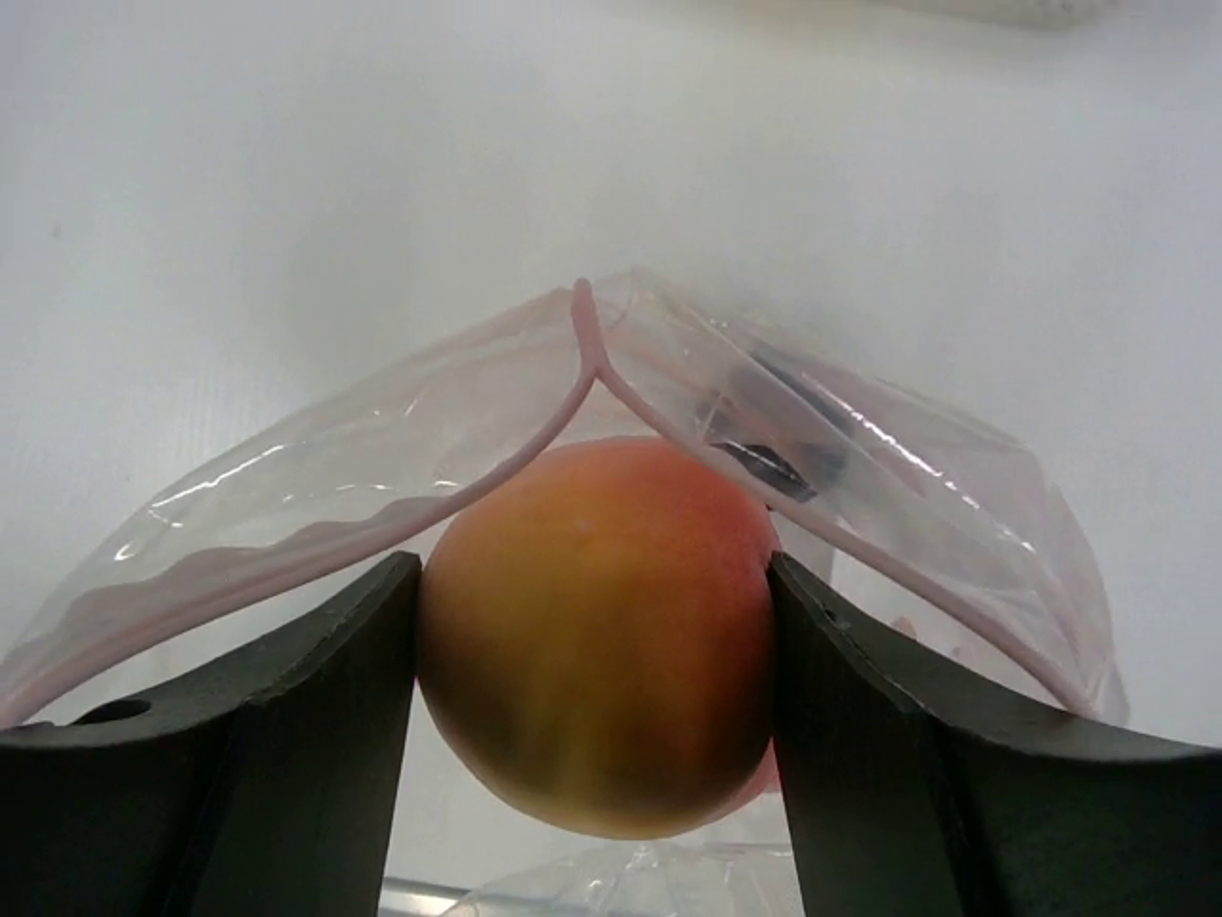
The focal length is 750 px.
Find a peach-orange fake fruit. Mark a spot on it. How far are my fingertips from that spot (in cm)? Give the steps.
Where the fingertips would meet: pixel (592, 566), depth ~ 14.9 cm
Peach-orange fake fruit: pixel (596, 631), depth ~ 12.0 cm
Ahead = object depth - fingertip depth = 12.0 - 14.9 = -2.9 cm
Right of the fingertips ~ 0.1 cm
Down from the fingertips ~ 0.6 cm
Straight-line distance = sqrt(ahead**2 + right**2 + down**2) = sqrt((-2.9)**2 + 0.1**2 + 0.6**2) = 3.0 cm
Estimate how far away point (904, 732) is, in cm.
7.7
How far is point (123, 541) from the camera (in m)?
0.327
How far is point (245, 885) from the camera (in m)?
0.072
